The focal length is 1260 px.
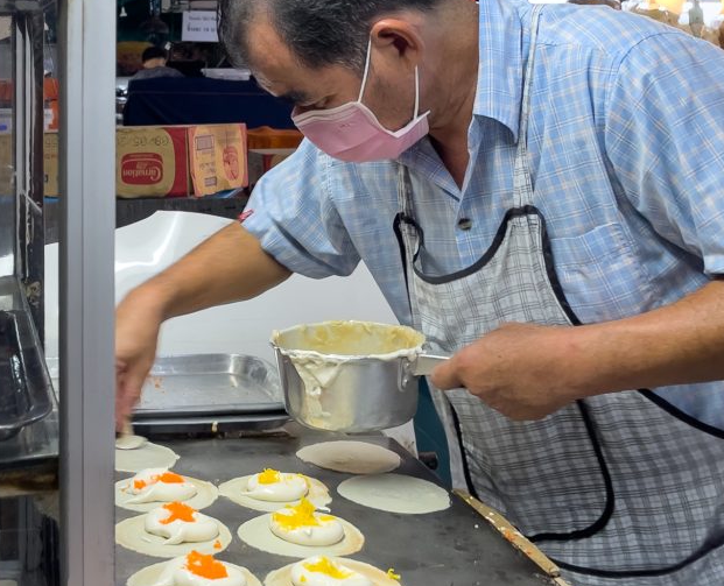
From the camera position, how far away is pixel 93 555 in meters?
1.05

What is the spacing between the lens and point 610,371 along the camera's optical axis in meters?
1.65

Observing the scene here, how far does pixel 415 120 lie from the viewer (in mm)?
1843

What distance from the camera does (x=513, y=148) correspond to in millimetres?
1878

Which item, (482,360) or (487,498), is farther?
(487,498)

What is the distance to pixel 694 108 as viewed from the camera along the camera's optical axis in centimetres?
167

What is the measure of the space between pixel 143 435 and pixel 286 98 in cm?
94

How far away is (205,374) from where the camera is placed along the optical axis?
9.93 feet

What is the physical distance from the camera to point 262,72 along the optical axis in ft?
5.85

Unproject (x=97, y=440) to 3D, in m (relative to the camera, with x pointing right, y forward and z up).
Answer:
(-0.22, 1.03, -0.12)

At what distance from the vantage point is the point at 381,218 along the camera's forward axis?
7.01ft

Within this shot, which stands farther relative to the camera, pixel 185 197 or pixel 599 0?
pixel 599 0

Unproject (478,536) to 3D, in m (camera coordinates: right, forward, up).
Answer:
(0.18, 1.97, -0.38)

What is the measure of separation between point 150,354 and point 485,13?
2.39 ft

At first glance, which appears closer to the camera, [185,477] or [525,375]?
[525,375]

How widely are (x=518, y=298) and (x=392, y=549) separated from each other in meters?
0.44

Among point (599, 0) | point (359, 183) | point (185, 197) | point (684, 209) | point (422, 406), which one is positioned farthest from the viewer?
point (599, 0)

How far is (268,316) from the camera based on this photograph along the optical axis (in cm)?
325

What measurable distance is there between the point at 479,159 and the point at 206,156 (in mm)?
3597

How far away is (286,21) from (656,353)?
2.18 ft

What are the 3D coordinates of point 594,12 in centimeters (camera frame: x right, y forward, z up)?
(35, 190, 42)

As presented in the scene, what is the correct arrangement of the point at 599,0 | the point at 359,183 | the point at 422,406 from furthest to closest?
the point at 599,0, the point at 422,406, the point at 359,183

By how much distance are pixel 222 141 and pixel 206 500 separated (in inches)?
133
